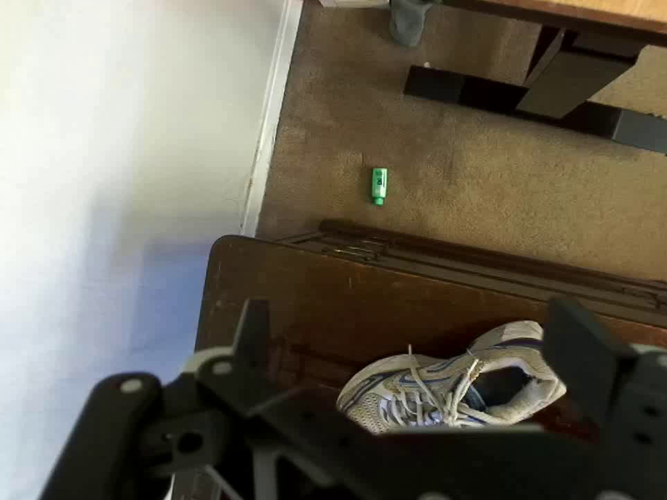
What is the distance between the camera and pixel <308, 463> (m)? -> about 0.082 m
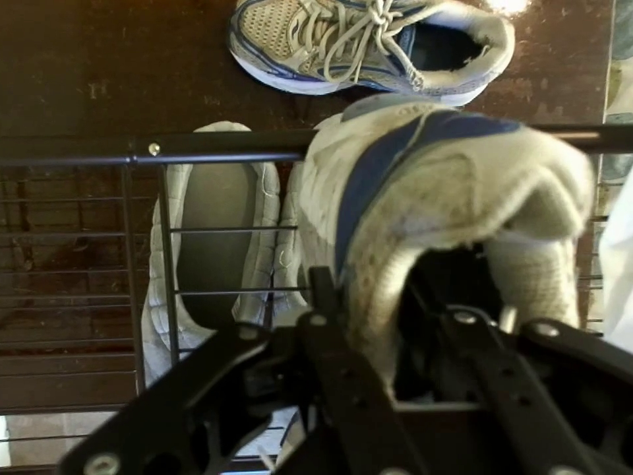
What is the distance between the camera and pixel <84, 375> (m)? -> about 0.548 m
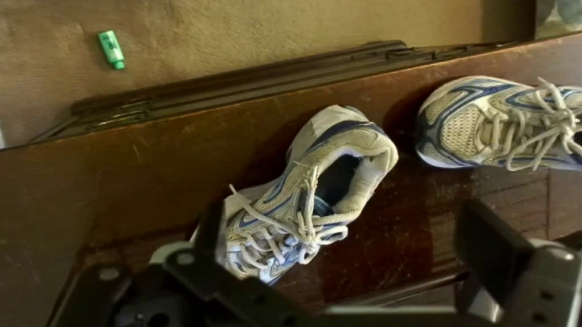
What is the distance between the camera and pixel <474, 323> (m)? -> about 0.095 m
